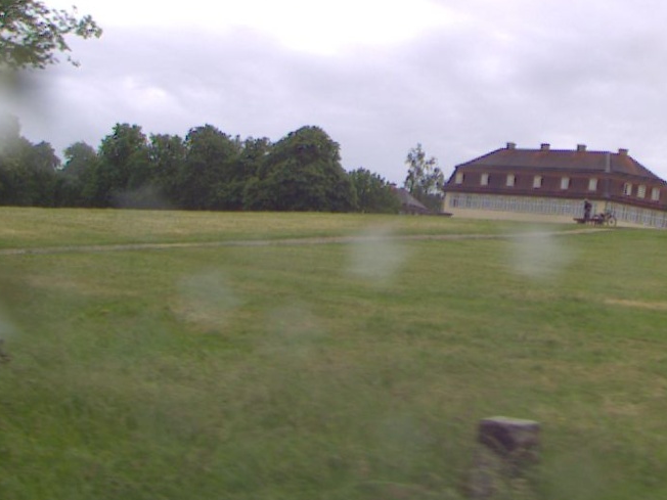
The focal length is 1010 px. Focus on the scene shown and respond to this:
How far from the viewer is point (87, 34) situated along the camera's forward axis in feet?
51.8

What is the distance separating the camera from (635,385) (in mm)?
9302

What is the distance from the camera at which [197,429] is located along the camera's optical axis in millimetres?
6038

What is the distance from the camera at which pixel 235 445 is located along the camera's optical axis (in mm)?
6284

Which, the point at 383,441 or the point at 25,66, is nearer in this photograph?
the point at 383,441

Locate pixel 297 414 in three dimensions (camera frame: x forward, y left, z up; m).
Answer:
(6.81, 0.23, -1.07)

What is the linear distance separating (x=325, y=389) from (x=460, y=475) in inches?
65.5

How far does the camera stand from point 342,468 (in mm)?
5620

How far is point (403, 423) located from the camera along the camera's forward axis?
6.62 m

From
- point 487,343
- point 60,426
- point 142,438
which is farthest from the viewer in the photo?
point 487,343

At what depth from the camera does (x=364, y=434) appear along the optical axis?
6.40 meters

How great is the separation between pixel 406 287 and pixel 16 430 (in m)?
10.8

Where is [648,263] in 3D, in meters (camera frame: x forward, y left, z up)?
(26.98, -8.65, -0.35)

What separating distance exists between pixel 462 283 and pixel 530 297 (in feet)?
8.55

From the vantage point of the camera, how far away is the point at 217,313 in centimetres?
1323

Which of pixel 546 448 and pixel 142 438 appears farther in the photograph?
pixel 142 438

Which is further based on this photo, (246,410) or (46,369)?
(46,369)

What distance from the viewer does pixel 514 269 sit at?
2268 cm

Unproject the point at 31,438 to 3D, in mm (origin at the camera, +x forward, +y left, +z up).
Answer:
(6802, 1966, -1199)

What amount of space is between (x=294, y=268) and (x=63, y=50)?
21.6 feet

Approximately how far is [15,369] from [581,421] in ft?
12.7

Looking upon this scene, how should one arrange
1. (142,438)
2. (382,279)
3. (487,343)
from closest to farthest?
(142,438) → (487,343) → (382,279)

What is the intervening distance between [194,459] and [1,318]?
4.64m
